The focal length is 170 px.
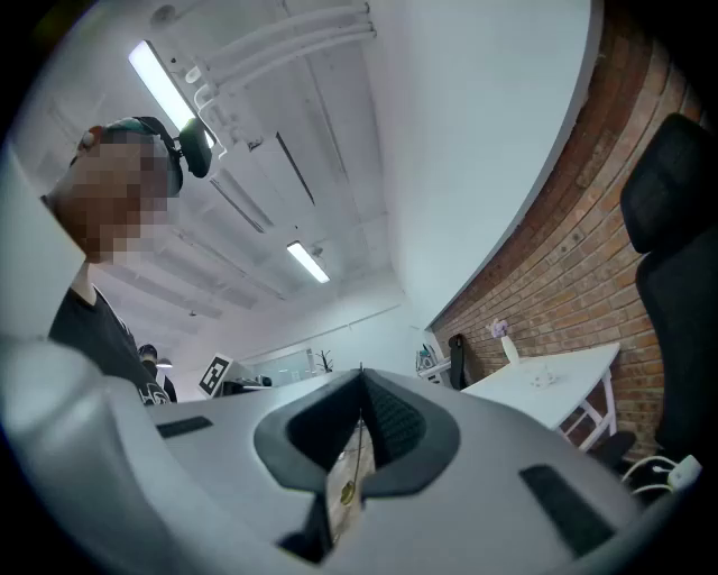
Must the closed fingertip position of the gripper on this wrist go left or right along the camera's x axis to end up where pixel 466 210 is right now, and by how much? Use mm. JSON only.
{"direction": "right", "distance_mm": 665}

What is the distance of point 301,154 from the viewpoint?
1.605 meters

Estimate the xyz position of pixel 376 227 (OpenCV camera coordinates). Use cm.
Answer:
(28.7, -108.8, 296.8)

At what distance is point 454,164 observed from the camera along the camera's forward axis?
0.798m

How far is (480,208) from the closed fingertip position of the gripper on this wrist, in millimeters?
1070

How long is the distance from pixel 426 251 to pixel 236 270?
10.692 feet

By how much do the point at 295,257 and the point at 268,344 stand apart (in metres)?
2.716

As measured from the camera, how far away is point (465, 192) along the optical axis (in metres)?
0.843

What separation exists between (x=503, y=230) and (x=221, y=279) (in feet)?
14.545

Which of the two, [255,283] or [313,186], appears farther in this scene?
[255,283]

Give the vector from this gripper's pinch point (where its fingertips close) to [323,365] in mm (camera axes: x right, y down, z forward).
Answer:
(-802, 1662, 3382)

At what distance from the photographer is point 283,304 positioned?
429.4 cm

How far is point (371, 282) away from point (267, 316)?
9.646 feet

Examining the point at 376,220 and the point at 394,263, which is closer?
the point at 376,220

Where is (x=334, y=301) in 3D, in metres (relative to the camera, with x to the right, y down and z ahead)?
(-0.627, 0.346, 4.105)

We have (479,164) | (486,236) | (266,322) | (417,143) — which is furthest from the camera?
(266,322)

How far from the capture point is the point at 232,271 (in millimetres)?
2928

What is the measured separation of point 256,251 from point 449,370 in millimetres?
3726

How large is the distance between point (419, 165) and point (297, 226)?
1.965m

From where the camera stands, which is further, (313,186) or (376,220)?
(376,220)

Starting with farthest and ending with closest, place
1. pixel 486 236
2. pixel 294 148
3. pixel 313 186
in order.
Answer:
pixel 313 186 → pixel 294 148 → pixel 486 236

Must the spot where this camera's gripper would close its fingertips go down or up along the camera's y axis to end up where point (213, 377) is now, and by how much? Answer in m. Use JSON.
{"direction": "down", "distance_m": 0.073}

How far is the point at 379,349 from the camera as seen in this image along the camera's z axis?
3.429m

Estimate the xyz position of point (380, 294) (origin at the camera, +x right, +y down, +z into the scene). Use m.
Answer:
(0.482, 0.175, 3.987)

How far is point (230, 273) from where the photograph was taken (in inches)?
119.64

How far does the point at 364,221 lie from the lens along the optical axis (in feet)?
9.148

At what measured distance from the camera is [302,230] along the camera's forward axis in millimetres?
2586
